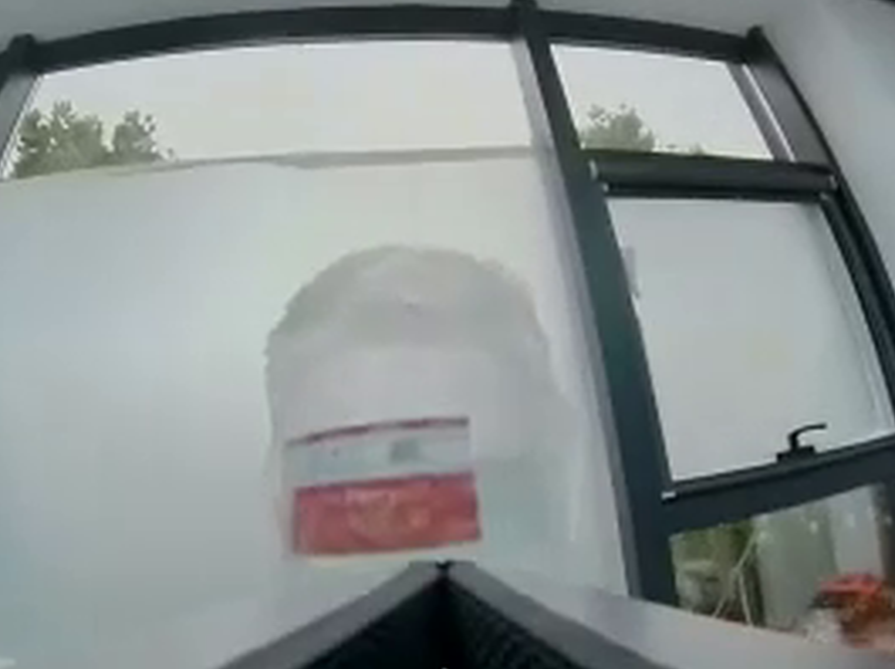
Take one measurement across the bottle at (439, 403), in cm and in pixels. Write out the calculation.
Physical span ≈ 26.7 cm
Endpoints: (268, 403), (562, 403)
Apparent span = 562 − 268 = 294 px
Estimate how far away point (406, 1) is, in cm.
145.6
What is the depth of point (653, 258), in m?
1.175
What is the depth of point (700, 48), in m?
1.558
